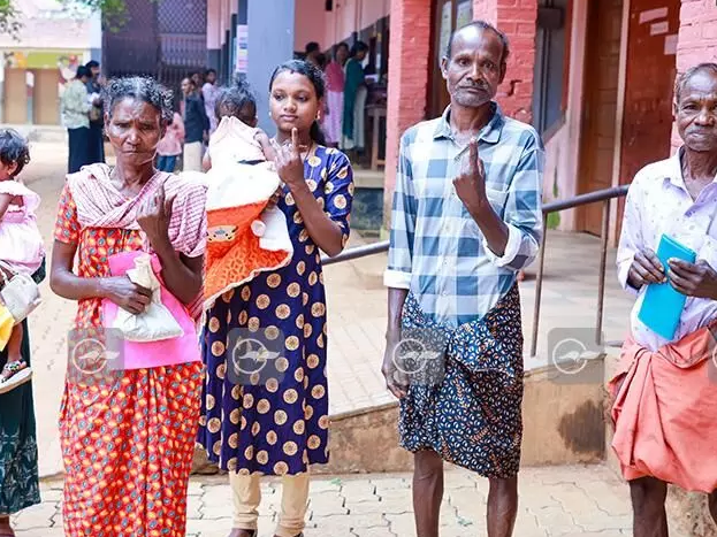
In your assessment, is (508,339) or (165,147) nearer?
(508,339)

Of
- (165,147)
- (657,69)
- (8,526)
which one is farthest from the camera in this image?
(165,147)

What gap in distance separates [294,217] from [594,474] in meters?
2.23

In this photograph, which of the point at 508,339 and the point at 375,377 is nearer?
the point at 508,339

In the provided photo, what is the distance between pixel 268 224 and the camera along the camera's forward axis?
10.8ft

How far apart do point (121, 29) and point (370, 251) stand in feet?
80.4

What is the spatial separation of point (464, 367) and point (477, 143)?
652 mm

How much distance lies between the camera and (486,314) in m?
3.01

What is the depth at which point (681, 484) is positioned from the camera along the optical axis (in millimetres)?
2861

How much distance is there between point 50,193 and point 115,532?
14.6 meters

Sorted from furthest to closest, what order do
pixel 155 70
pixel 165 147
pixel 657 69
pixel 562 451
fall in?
1. pixel 155 70
2. pixel 165 147
3. pixel 657 69
4. pixel 562 451

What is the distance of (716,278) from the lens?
268 cm

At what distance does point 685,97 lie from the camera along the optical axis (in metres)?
2.81

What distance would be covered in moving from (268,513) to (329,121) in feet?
31.0

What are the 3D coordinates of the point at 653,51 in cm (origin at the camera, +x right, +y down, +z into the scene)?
(235, -174, 829)

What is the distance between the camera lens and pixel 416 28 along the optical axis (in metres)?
9.72

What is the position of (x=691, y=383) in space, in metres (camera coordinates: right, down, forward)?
(0.91, 0.32, 2.85)

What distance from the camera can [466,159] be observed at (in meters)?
2.80

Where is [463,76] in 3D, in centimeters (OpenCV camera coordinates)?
(30, -55, 296)

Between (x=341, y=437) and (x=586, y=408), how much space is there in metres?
1.16

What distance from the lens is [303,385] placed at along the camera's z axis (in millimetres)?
3465

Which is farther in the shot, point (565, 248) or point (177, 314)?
point (565, 248)

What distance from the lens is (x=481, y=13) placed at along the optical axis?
695 cm
